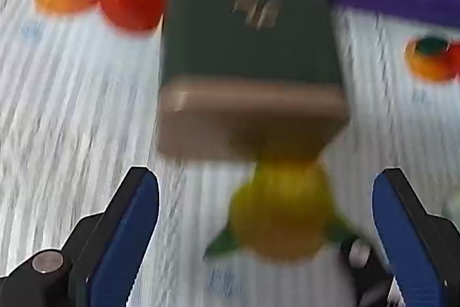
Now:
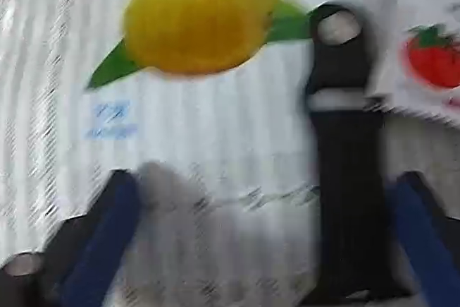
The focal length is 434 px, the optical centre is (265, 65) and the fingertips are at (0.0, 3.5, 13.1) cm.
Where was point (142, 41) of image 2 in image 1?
[244, 228]
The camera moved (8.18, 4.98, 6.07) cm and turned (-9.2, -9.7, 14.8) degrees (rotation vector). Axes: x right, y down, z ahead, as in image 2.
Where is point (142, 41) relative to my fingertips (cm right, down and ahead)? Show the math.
Match in image 1: (244, 228)
Lens distortion: small
Corrected for the turn = (244, 228) rotated by (9.2, 9.7, -14.8) degrees = (349, 145)
Disparity in x = 349 - 142 = 207 px
Pixels from centre = 349 - 265 = 84 px
Depth = (focal length · move right - pixels from centre · move ahead) / disparity = (434 · 8.18 - 84 · 6.07) / 207 = (3550.12 - 509.88) / 207 = 3040.24 / 207 = 14.7 cm
Right of the camera = (x - centre x) · depth / focal length = (142 - 265) · 14.7 / 434 = -4.2 cm
Down from the camera = (y - centre y) · depth / focal length = (41 - 65) · 14.7 / 434 = -0.8 cm
From the fingertips = (right, down, depth) - fingertips = (-4.2, -0.8, 14.7) - (0.0, 3.5, 13.1) = (-4.2, -4.3, 1.6) cm
Between the fingers? no
